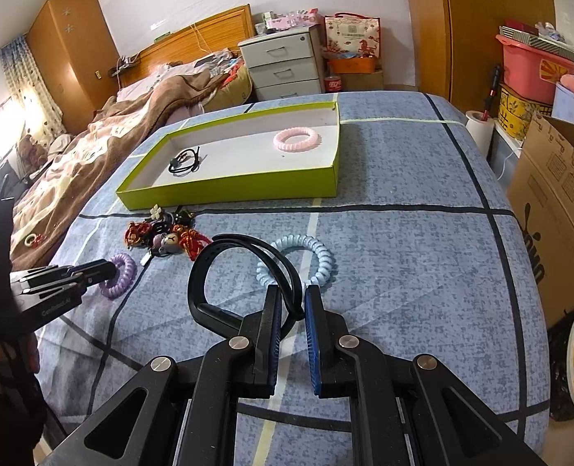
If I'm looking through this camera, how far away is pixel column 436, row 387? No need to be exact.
0.05 meters or so.
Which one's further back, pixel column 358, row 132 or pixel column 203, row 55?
Pixel column 203, row 55 is further away.
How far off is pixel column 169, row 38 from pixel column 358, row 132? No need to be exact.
Best guess: 2.07 meters.
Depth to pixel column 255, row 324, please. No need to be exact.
0.09 meters from the camera.
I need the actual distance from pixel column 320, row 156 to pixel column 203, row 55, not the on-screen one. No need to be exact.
My estimate is 1.85 meters.
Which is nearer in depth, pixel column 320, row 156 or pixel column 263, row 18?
It looks like pixel column 320, row 156 is nearer.
